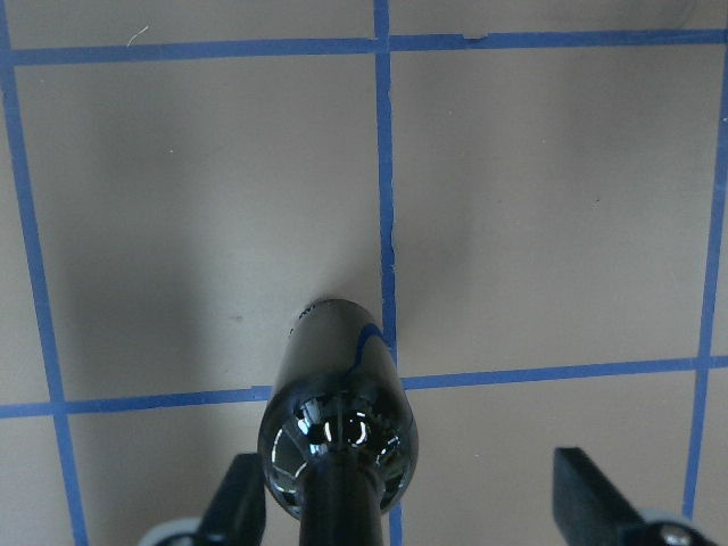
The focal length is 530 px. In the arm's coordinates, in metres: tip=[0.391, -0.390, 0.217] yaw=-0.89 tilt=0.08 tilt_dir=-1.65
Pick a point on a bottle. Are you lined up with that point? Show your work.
Bottle: pixel (339, 449)
Spot straight below the gripper: (381, 369)
Offset right in the picture ≈ -0.021 m
Offset up in the picture ≈ -0.019 m
Picture right, in the arm's axes = (cos(yaw), sin(yaw)) = (cos(-0.89), sin(-0.89)) = (0.629, -0.777)
Picture up, in the arm's axes = (-sin(yaw), cos(yaw)) = (0.777, 0.629)
Move = offset right * picture right + offset up * picture up = -0.021 * (0.629, -0.777) + (-0.019) * (0.777, 0.629) = (-0.028, 0.004) m
Target = tip + move = (0.391, -0.390) + (-0.028, 0.004) = (0.363, -0.386) m
Distance to move = sqrt((-0.028)^2 + 0.004^2) = 0.028 m
Lined up (within 0.02 m)? 0.028 >= 0.02, so no
